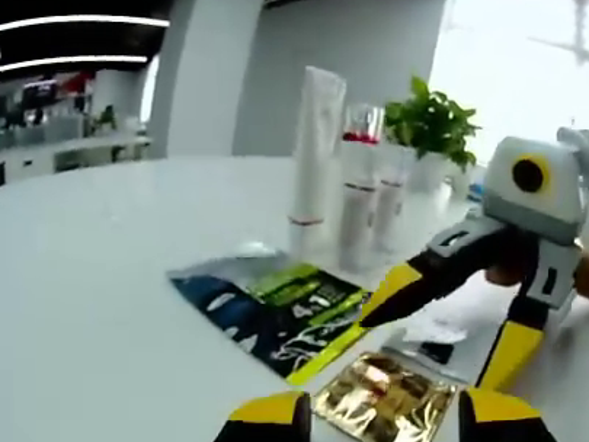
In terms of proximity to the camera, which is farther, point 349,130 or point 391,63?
point 391,63

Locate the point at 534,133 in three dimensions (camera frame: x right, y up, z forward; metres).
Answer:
(1.681, 0.711, 1.690)

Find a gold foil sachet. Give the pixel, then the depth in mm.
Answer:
(389, 404), 136 mm

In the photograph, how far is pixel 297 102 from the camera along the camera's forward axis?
3.115 meters

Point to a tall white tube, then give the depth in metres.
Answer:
(316,156), 0.301 metres

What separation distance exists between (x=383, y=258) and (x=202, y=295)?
0.205 meters

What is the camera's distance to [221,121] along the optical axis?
9.147 feet

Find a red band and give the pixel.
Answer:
(361,138)

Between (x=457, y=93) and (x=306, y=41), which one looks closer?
(x=457, y=93)

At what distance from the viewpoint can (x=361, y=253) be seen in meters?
0.292

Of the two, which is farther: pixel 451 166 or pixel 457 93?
pixel 457 93

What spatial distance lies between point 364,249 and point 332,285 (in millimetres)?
57

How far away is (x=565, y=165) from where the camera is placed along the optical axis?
135 mm

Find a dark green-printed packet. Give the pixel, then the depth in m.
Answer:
(278, 311), 0.217 m

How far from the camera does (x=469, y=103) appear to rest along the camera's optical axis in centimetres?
201.3

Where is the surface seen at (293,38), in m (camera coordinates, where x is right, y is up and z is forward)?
(-0.147, 2.057, 3.087)

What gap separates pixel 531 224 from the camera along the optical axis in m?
0.163

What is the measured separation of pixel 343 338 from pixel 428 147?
33.13 inches

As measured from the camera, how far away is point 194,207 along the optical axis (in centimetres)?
45.1

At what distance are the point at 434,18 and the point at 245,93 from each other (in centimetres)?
238.6

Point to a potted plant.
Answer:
(432, 125)

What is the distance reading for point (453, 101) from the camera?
2.950 feet

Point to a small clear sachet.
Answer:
[438,336]
